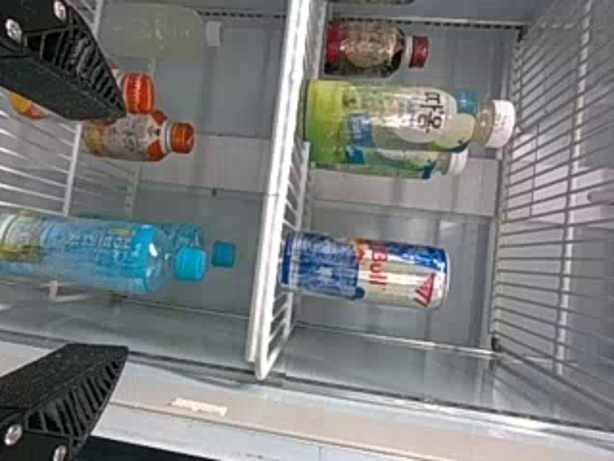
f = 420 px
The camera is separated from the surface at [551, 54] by 550 mm.
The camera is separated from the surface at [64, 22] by 130 mm.
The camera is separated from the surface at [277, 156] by 302 mm.
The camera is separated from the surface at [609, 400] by 358 mm.
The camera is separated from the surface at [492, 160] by 619 mm.
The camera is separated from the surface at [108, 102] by 160 mm.
